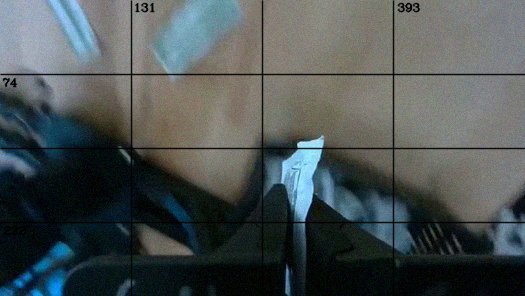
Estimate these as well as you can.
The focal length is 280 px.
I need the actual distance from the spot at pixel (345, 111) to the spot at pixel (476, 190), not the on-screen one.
11.1 cm
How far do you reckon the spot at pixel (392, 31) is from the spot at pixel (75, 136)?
31.2 cm
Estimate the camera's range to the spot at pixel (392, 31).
17.5 cm
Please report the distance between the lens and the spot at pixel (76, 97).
29.3 cm
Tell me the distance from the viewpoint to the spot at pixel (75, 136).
29.1 cm
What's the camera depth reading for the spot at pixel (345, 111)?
20.5 cm
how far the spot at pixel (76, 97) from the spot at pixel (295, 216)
30.5 cm
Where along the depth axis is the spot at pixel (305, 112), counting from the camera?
21.7 cm
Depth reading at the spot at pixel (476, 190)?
19.6 cm
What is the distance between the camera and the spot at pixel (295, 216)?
8.4 cm
